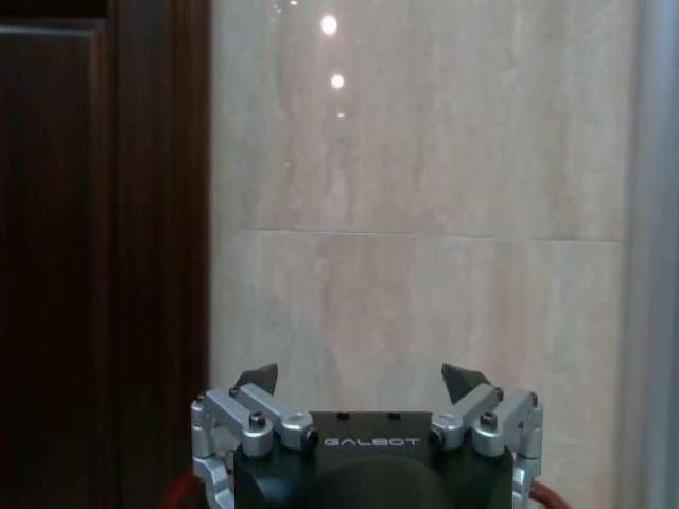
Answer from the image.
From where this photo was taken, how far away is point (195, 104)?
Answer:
roughly 375 millimeters
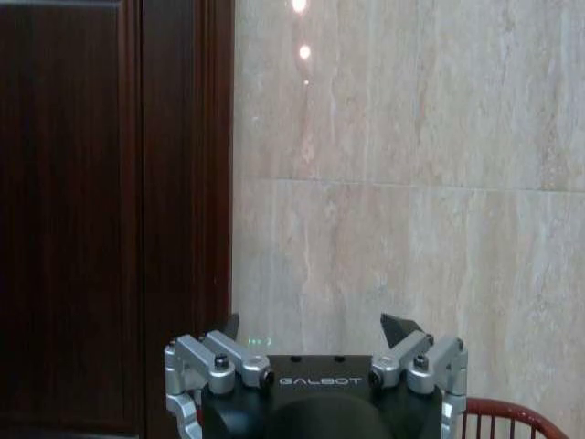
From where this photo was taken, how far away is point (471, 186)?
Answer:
roughly 376 millimeters
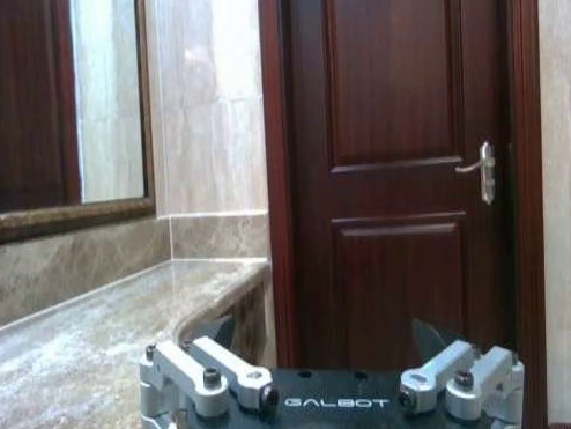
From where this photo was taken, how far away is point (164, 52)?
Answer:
roughly 1337 millimeters
